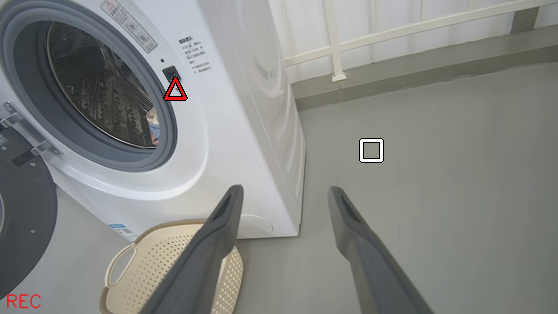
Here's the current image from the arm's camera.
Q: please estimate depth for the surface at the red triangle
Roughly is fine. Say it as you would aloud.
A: Thirty-three centimetres
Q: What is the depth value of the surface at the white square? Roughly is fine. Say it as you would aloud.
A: Sixty-nine centimetres
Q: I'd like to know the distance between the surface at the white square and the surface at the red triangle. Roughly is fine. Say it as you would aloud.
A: Fifty-nine centimetres
